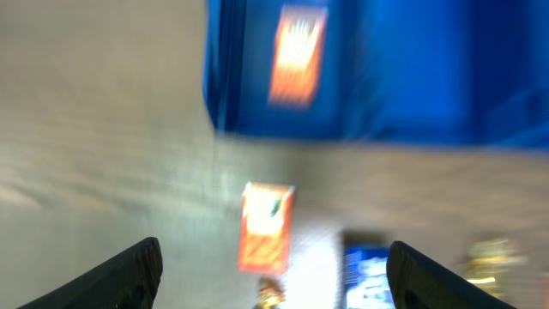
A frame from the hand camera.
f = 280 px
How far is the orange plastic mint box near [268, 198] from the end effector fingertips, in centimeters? About 13.1 cm.
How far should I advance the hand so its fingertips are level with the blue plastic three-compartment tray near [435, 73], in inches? About 7.2 in.
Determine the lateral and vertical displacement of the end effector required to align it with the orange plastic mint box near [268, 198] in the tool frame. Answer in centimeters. Left by 0.8 cm, then down by 5.9 cm.
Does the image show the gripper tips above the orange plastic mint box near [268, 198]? No.
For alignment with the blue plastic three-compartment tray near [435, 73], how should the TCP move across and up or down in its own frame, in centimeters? Right by 13.2 cm, then up by 3.1 cm.
